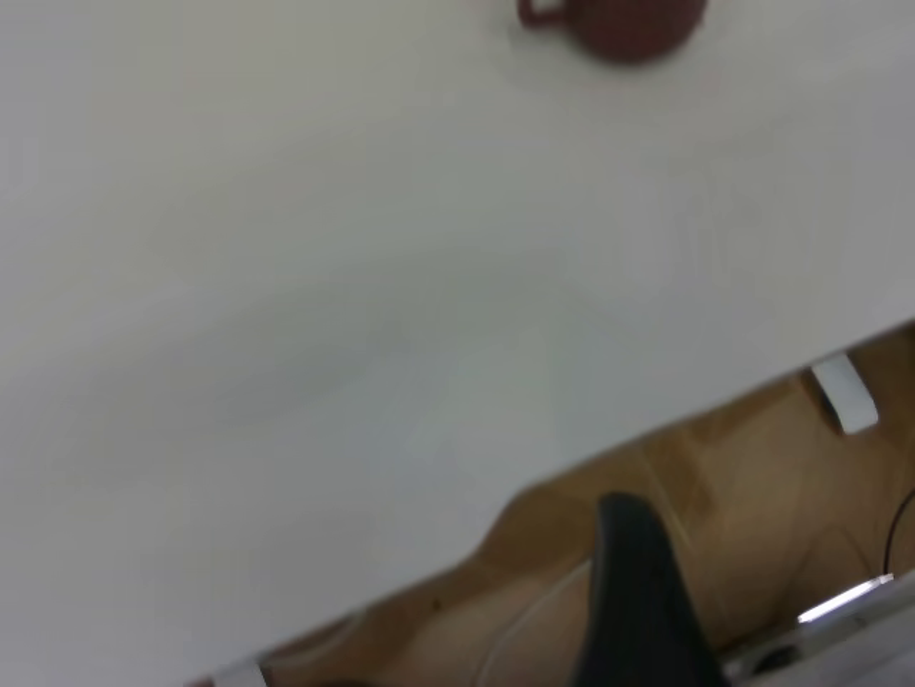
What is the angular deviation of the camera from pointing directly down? 21 degrees
